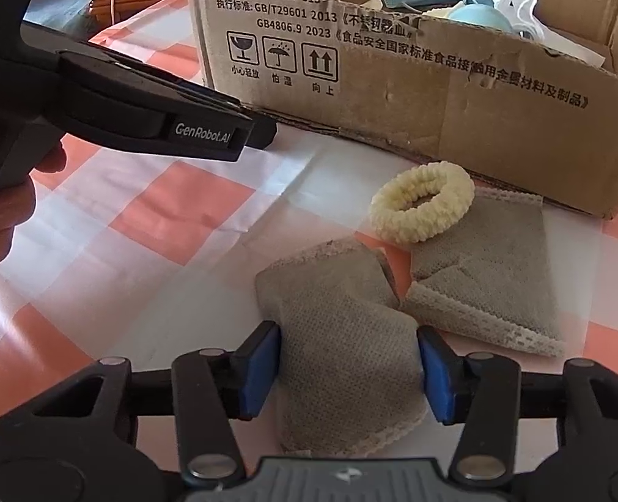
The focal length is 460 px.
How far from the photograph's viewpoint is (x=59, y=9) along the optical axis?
651 millimetres

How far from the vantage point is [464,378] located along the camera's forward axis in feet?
0.319

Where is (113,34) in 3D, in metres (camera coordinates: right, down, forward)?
(-0.181, -0.191, 0.352)

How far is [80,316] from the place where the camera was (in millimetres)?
178

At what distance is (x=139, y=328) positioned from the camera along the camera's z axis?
0.173 m

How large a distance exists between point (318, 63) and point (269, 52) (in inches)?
1.16

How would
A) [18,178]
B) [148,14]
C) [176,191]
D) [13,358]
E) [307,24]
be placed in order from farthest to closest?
[148,14] → [176,191] → [307,24] → [13,358] → [18,178]

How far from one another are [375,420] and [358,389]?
11 millimetres

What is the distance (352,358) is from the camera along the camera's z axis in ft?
0.457

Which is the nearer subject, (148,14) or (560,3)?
(560,3)

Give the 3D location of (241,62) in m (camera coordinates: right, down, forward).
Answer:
(-0.039, -0.104, 0.238)

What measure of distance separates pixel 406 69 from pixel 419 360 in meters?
0.130

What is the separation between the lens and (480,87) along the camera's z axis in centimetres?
17.9

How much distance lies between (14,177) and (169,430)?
0.347 ft

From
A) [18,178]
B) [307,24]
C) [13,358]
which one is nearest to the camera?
[18,178]

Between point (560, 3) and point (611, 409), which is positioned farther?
point (560, 3)

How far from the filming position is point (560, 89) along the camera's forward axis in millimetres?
158

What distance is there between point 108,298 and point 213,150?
0.083m

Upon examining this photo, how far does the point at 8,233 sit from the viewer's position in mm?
149

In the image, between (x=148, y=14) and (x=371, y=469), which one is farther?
(x=148, y=14)

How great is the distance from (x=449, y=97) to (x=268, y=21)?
0.099 meters

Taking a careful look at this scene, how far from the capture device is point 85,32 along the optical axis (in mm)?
632

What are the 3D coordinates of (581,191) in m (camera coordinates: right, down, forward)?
(0.128, -0.027, 0.187)
